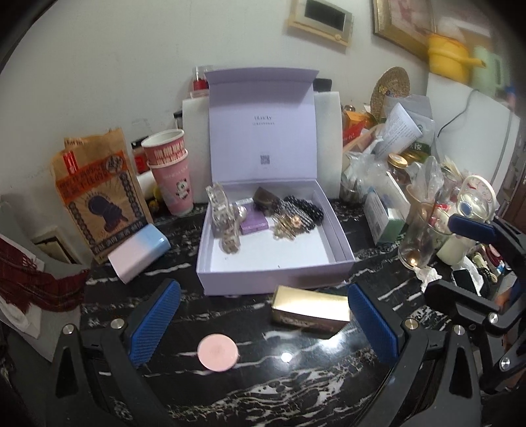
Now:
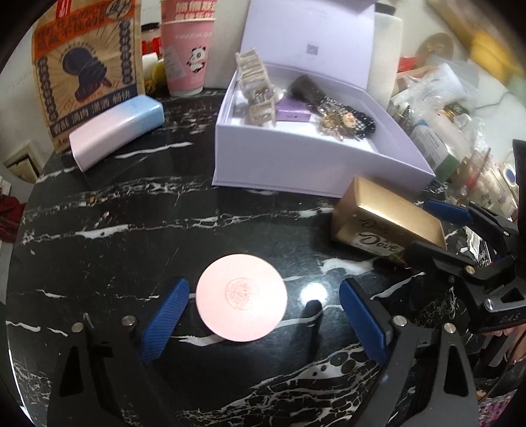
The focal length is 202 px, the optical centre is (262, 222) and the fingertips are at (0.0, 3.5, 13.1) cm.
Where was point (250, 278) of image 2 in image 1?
[220, 345]
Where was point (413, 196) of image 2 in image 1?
[342, 278]
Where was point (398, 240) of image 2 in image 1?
[307, 320]
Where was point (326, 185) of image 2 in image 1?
[268, 287]
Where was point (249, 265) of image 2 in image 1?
[220, 338]
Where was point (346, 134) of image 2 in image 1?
[297, 230]
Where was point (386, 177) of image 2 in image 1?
[317, 273]
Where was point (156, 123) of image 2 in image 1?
[165, 249]
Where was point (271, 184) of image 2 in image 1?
[236, 292]
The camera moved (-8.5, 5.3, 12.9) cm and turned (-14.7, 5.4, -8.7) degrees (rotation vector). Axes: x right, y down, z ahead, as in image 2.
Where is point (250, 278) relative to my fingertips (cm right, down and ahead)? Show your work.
In image 1: (220, 345)
Lens distortion: too large to triangulate
Depth by eye ≈ 10.9 cm
Right of the camera ≈ -0.7 cm
Down from the camera ≈ 3.2 cm
From the fingertips = (right, down, depth) − fingertips = (-0.7, 3.2, 10.9) − (0.0, 3.5, 13.1) = (-0.7, -0.3, -2.2) cm
Between the fingers? yes
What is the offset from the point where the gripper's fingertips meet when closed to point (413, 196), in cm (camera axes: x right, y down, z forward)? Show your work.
In image 1: (342, 278)
Lens distortion: too large to triangulate
Depth by eye ≈ 18.4 cm
Right of the camera ≈ 17.5 cm
Down from the camera ≈ -2.9 cm
From the fingertips = (right, down, depth) − fingertips = (17.5, -2.9, 18.4) − (0.0, 3.5, 13.1) = (17.5, -6.4, 5.3) cm
Between the fingers? no
